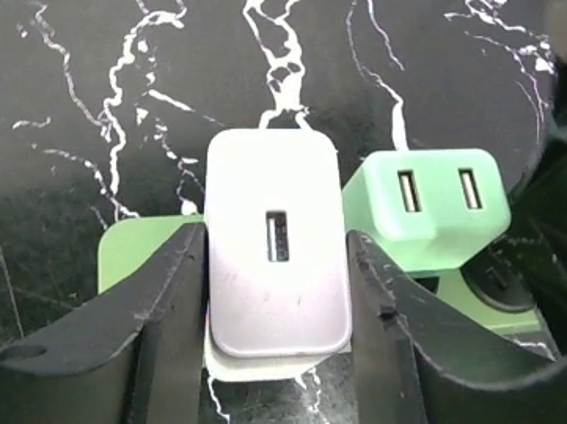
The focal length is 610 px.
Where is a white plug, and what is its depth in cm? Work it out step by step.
Pixel: (275, 297)
Endpoints: (271, 129), (281, 356)
Span in the image = sqrt((281 - 271)**2 + (356 - 129)**2) = 227 px
True span ~ 5.3 cm
Depth = focal length * true span / span in the image = 610 * 5.3 / 227 = 14.2 cm
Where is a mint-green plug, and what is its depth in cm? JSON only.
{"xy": [437, 208], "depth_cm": 16.4}
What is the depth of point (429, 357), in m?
0.073
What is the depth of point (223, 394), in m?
0.218
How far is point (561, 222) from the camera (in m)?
0.159
